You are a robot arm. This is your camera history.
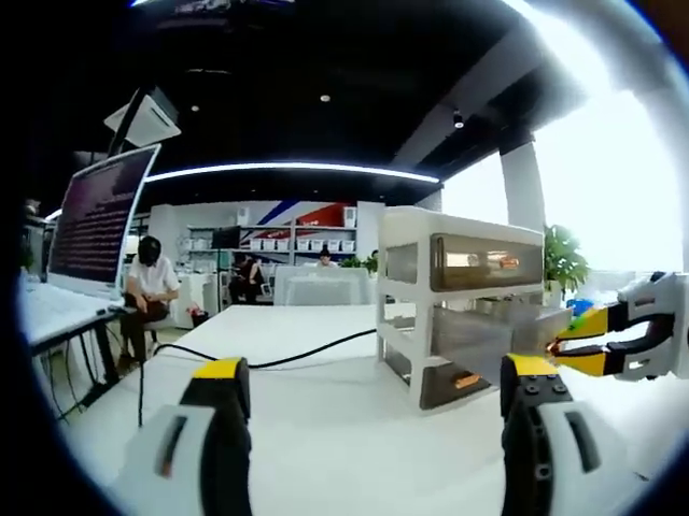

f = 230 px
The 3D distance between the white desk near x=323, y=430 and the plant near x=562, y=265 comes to 93cm.
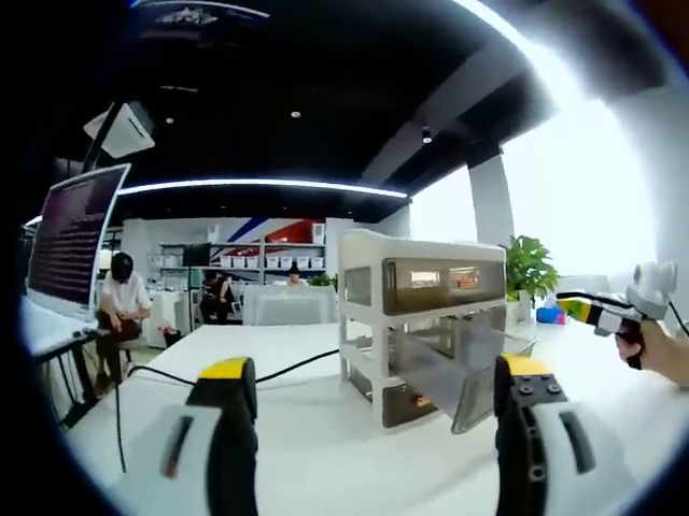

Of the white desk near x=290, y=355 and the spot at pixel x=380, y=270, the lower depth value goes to the spot at pixel x=380, y=270.
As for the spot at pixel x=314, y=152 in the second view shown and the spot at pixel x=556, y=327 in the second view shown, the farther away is the spot at pixel x=314, y=152 in the second view shown.
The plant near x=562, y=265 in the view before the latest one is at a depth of 64cm.
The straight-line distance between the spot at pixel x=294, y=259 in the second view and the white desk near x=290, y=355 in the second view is 475cm.
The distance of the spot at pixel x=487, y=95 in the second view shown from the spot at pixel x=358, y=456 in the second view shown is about 270cm.
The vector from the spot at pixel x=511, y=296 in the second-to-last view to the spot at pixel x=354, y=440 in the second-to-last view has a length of 26cm.
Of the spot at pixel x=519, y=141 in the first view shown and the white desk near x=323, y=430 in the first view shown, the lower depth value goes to the white desk near x=323, y=430 in the first view shown.
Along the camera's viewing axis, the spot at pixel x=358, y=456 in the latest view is 17cm out.
